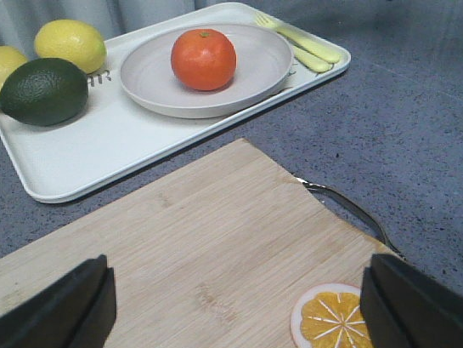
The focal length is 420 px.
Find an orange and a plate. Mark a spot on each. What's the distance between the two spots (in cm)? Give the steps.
Orange: at (203, 57), depth ≈ 42.9 cm
Plate: at (149, 82), depth ≈ 49.1 cm
Offset in the image plane ≈ 6.8 cm
Depth offset = 49.1 - 42.9 = 6.2 cm
Distance = √(offset in the image plane² + depth offset²) = √(6.8² + 6.2²) = 9.2 cm
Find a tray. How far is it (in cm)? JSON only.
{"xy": [63, 162], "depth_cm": 39.3}
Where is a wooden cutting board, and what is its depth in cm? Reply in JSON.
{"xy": [214, 248], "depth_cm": 29.4}
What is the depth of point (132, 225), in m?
0.32
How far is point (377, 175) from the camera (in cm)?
35.7
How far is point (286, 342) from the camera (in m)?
0.24
